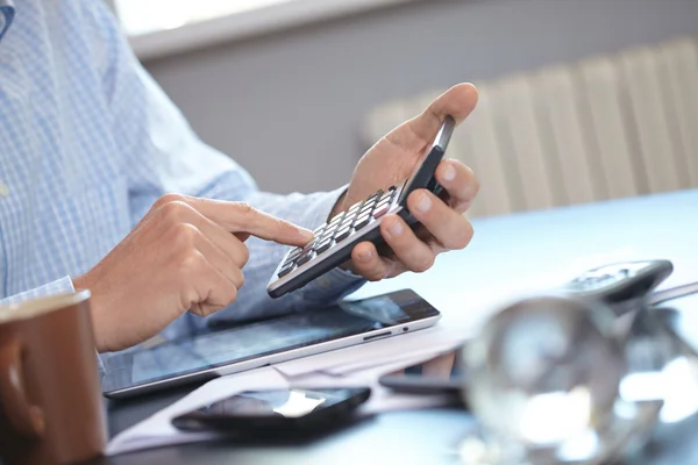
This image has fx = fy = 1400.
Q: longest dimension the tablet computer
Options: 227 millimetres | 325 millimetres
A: 227 millimetres
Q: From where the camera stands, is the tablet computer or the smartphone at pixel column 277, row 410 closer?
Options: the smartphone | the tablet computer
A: the smartphone
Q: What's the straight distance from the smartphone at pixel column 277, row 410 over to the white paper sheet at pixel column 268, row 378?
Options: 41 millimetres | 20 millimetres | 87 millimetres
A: 87 millimetres
